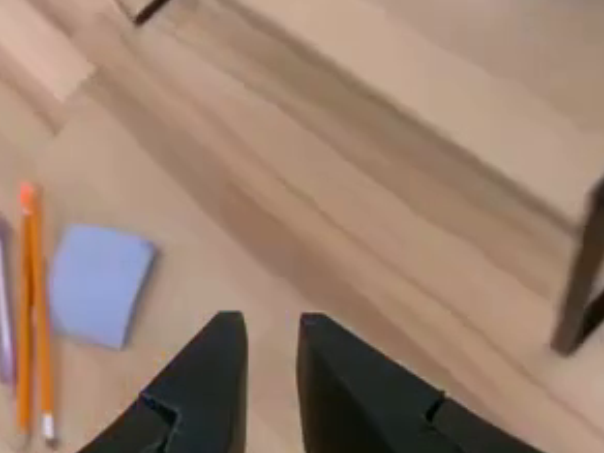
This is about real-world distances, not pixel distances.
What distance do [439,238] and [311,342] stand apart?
324mm

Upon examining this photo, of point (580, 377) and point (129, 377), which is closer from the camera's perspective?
point (580, 377)

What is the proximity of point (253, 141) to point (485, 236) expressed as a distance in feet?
0.549

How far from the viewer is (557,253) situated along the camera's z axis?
1.290ft

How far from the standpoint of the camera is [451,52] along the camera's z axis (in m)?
0.285

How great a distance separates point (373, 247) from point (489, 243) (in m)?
0.066

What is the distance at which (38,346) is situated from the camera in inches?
17.12

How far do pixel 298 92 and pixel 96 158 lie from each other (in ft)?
0.528

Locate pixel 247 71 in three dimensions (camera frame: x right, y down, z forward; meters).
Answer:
(-0.042, -0.116, 0.500)

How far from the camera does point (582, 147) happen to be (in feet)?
0.829

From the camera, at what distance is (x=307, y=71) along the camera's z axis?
487mm

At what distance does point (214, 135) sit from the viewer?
0.481m

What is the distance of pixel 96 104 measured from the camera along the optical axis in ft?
1.711

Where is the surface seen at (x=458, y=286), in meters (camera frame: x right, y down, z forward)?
(0.087, 0.034, 0.396)

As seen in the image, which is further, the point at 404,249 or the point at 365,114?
the point at 365,114

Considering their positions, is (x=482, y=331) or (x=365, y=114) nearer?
(x=482, y=331)

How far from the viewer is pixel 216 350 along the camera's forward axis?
88 mm
